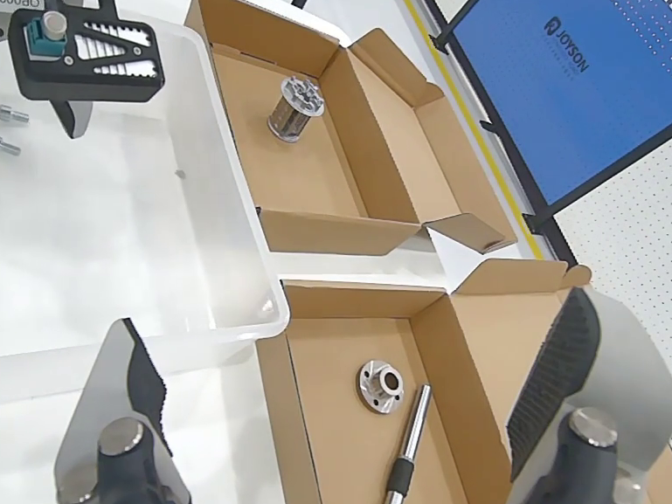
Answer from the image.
If the photo were a map with north at the top, would the long metal rod at 403,466 be north of the round flange at 380,383?
A: no
B: yes
-> A
Suppose the image is rotated 180 degrees. Which of the round flange at 380,383 or the long metal rod at 403,466 would end up nearer the top edge?
A: the long metal rod
B: the round flange
-> A
